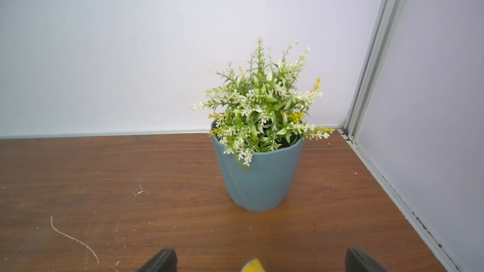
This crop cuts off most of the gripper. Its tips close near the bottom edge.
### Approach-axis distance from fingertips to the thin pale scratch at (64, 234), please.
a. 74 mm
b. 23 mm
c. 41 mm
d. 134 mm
d

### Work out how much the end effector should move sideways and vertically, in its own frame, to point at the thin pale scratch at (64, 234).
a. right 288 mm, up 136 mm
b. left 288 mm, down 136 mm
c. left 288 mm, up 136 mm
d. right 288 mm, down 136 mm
b

